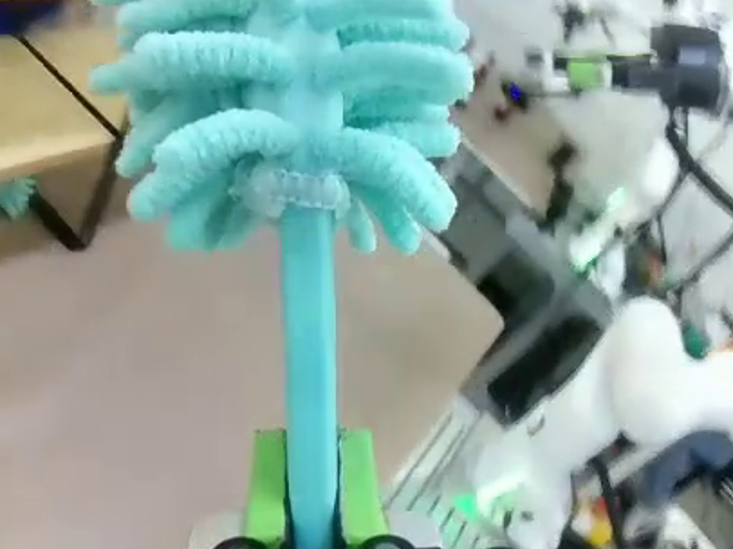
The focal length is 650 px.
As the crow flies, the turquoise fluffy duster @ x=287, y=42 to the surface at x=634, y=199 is 1955 millimetres.
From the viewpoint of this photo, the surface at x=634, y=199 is 1870 millimetres away.
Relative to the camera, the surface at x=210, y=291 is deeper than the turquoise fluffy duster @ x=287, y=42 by 664 millimetres.
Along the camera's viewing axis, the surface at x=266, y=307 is 811 millimetres out.
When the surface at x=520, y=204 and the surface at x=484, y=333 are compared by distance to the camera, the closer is the surface at x=484, y=333.
